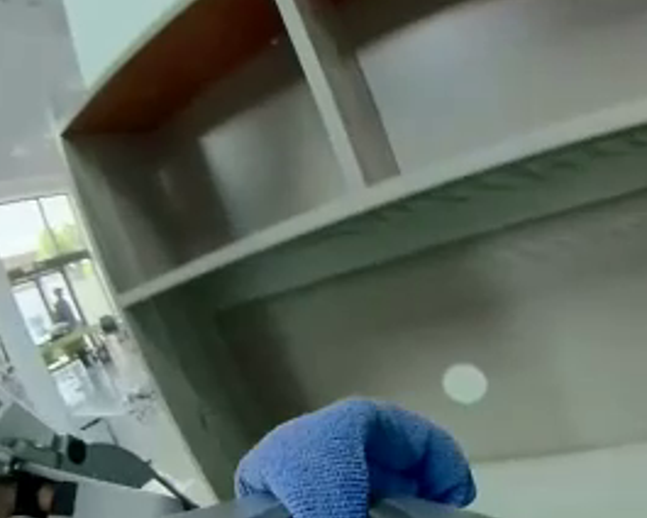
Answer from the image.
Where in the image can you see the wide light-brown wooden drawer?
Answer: Not found
